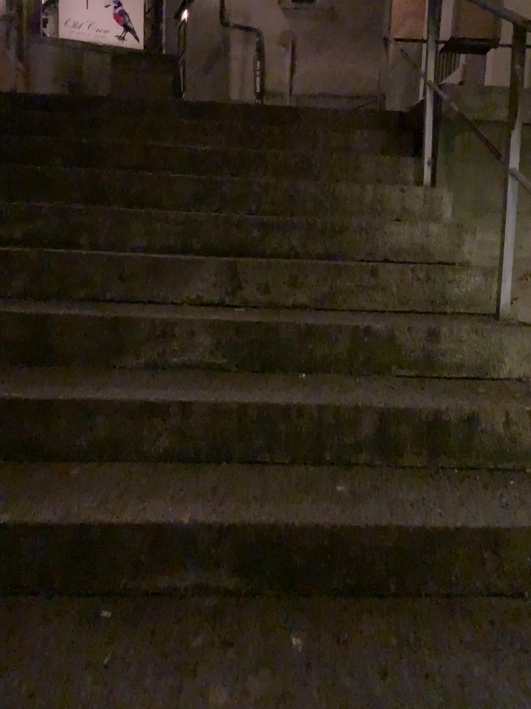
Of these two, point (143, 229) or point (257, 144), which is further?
point (257, 144)

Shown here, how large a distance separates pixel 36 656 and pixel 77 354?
885 millimetres

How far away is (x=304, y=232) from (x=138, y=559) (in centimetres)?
153

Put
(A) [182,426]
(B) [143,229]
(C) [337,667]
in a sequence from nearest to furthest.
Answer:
(C) [337,667], (A) [182,426], (B) [143,229]

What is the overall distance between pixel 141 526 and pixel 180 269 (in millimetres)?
1129

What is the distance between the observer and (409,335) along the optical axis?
5.90 ft

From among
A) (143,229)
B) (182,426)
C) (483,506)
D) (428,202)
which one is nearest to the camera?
(483,506)

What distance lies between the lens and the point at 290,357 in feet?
5.79

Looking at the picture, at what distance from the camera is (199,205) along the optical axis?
250cm

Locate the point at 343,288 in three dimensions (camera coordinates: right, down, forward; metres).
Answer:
(0.28, -0.21, 2.06)

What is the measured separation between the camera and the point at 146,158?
2891 millimetres

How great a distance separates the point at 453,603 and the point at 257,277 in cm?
124

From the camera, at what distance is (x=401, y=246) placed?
2.32 m

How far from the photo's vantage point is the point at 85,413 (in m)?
1.45

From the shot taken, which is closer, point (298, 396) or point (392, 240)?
point (298, 396)

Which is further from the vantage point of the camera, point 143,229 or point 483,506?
point 143,229

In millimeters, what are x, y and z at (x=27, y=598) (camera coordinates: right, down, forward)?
(-472, 501, 1169)

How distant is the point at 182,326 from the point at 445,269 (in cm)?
104

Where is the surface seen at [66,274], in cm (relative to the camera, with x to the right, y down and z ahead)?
(-68, -25, 203)

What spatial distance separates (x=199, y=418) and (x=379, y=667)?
2.24ft

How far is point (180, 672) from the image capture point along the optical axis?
99 cm

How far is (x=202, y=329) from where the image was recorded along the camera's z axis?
1.75m

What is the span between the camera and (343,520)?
3.98 feet
